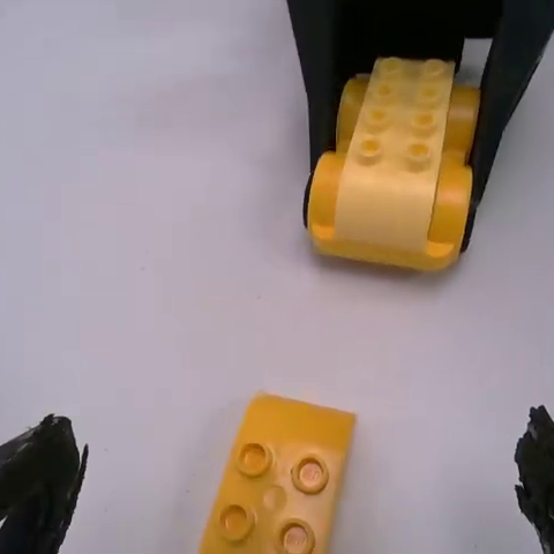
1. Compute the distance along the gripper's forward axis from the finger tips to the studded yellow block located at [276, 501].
It's 1.0 centimeters.
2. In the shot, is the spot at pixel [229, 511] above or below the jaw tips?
In the shot, the spot at pixel [229, 511] is below the jaw tips.
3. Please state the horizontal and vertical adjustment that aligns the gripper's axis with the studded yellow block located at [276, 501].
The gripper should go 0.5 centimeters left and 3.0 centimeters down.
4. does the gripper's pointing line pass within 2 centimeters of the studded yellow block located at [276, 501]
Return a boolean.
false
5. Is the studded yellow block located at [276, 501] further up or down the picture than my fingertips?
In the picture, the studded yellow block located at [276, 501] appears further down.
